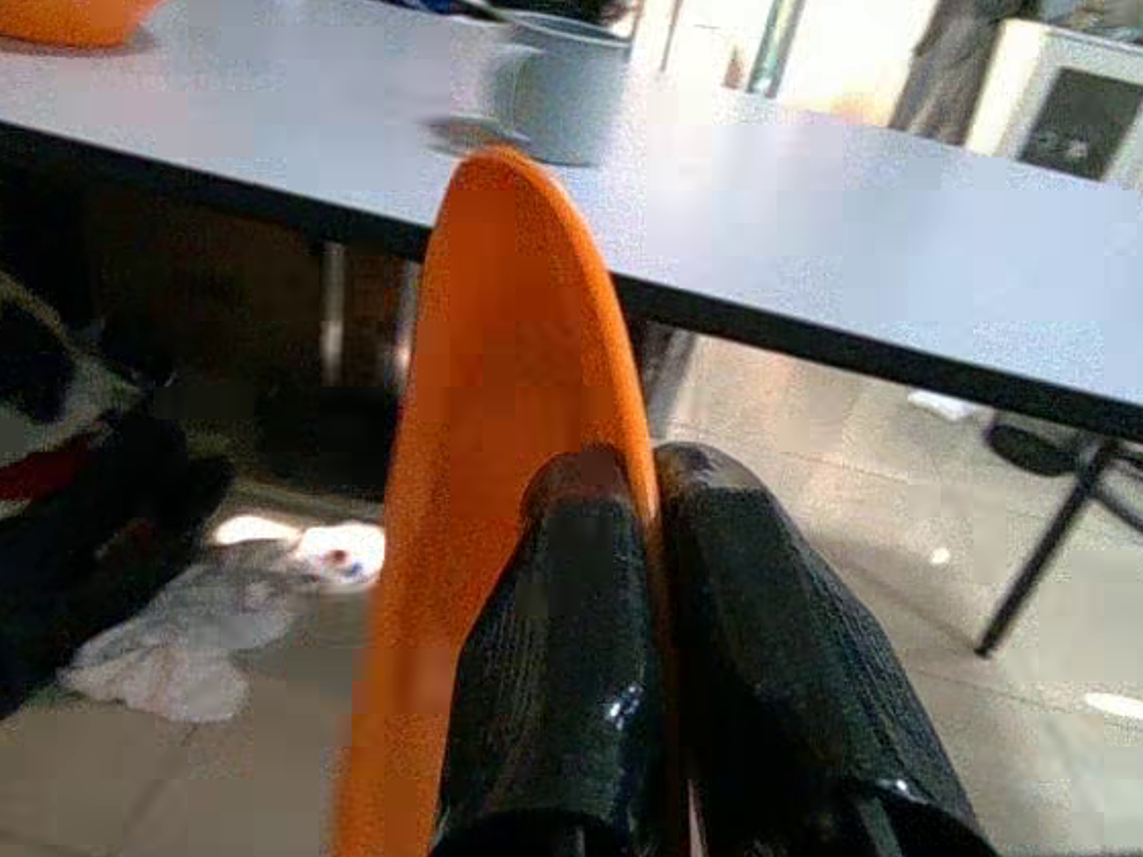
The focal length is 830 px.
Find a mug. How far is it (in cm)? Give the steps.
Location: (561, 70)
Opposite edges: (492, 74), (615, 104)
Size in pixels = √((615 − 492)² + (104 − 74)²) = 127 px
Real size ≈ 7.6 cm
Distance = focal length × real size / size in pixels = 830 × 7.6 / 127 = 49.7 cm
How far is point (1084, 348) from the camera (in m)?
0.410
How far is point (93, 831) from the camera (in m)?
0.783
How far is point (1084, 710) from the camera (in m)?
1.147
